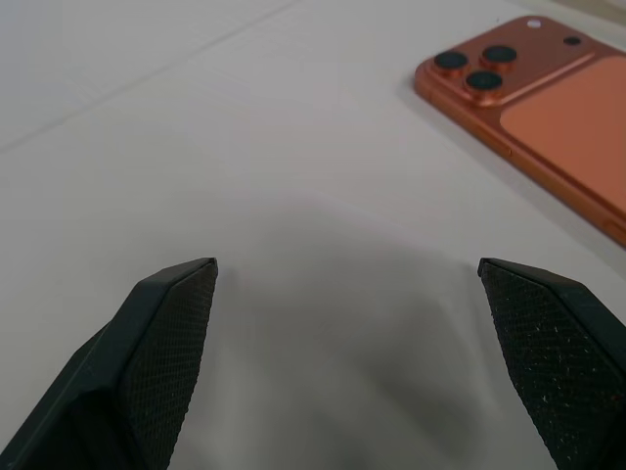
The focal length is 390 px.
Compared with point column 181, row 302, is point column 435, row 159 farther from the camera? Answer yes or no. Yes
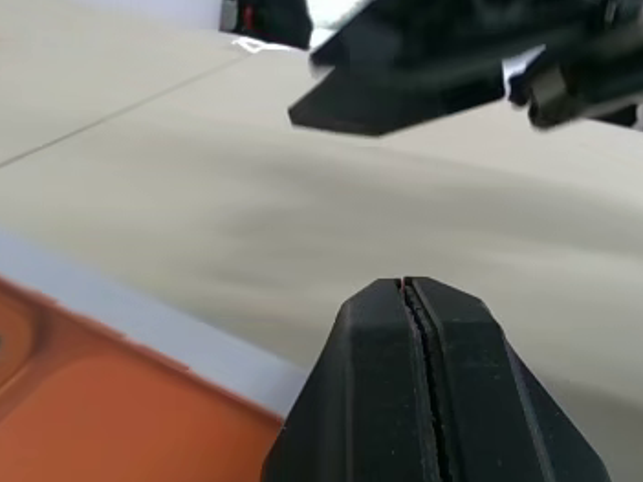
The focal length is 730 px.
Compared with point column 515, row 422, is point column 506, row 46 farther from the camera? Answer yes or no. Yes
